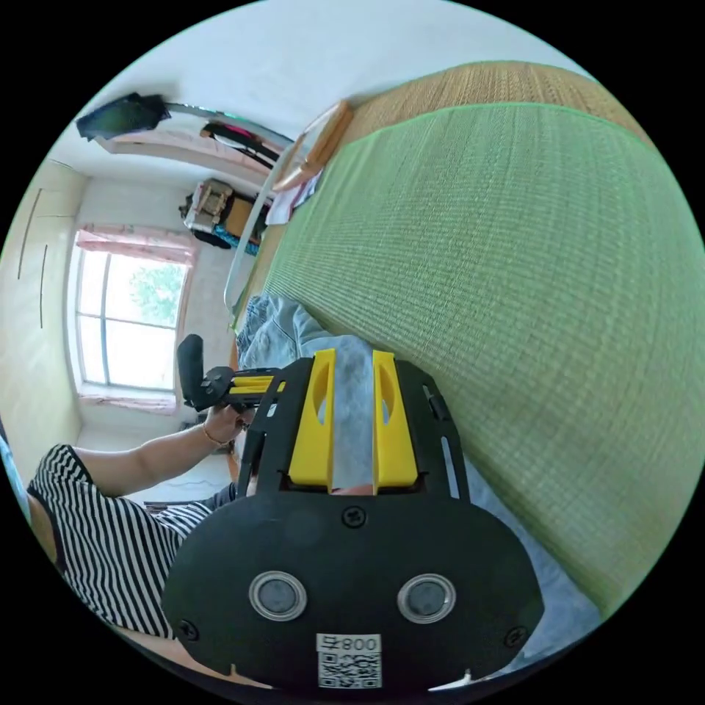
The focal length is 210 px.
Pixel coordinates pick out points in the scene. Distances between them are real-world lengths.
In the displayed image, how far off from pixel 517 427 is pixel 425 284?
0.763 ft

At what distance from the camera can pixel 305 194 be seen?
0.692 m

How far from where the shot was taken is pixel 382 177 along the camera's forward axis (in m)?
0.382

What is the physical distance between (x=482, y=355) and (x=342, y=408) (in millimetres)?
218

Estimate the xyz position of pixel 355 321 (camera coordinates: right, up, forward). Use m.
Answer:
(0.000, 0.075, 0.408)

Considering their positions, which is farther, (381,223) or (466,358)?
(381,223)

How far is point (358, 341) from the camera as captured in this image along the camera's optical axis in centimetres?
34.7

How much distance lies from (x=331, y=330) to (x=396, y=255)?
216mm

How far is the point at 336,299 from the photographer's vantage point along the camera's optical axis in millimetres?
461

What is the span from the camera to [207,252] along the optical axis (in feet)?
9.535

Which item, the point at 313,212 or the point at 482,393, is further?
the point at 313,212

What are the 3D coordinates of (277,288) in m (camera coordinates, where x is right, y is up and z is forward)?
(-0.303, 0.271, 0.746)

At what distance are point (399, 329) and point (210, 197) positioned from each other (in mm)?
3304

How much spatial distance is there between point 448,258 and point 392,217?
6.77 inches

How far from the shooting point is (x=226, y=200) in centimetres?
206.3

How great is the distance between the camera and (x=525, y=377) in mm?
184

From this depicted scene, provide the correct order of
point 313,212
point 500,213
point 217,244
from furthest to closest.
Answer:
point 217,244 → point 313,212 → point 500,213

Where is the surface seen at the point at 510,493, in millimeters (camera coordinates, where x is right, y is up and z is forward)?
(180, -157, 170)

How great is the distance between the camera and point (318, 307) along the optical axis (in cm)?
51.5

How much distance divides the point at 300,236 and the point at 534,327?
29.99 inches

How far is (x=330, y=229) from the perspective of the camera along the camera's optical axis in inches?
20.74

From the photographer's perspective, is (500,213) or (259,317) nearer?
(500,213)

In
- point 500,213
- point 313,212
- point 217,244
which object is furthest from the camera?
point 217,244
